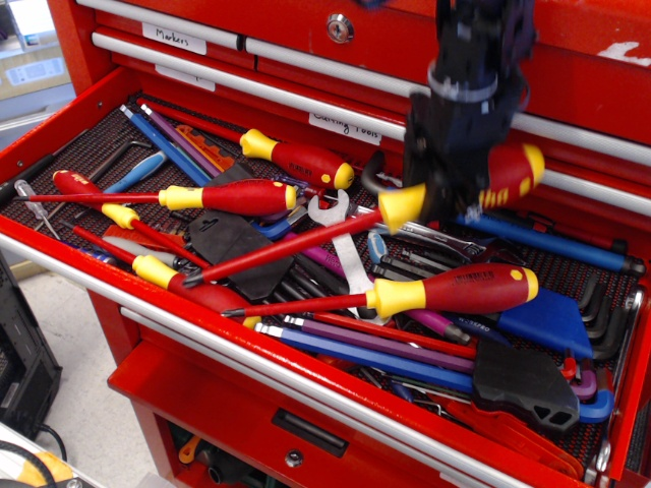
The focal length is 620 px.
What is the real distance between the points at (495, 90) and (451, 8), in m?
0.052
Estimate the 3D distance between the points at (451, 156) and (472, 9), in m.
0.085
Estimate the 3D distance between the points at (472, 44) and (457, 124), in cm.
5.2
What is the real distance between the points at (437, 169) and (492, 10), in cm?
10.5
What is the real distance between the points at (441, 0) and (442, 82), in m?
0.044
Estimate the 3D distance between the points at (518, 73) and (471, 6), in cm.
5.1
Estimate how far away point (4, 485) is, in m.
0.261
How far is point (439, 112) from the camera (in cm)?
36.9
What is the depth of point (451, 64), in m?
0.344
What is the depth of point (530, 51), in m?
0.346
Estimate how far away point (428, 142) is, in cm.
38.7
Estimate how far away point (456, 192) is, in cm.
38.4
